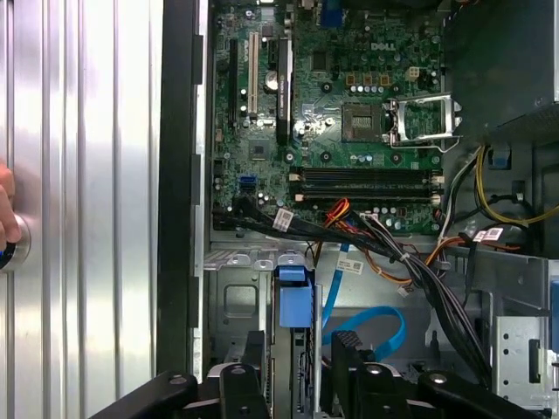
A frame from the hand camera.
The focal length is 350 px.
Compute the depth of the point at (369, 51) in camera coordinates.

14.7 inches

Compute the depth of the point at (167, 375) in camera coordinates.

4.2 inches

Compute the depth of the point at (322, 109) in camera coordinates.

14.6 inches

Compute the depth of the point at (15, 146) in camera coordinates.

15.2 inches

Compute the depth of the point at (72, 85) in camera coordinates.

15.2 inches

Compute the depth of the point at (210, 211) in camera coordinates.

14.1 inches

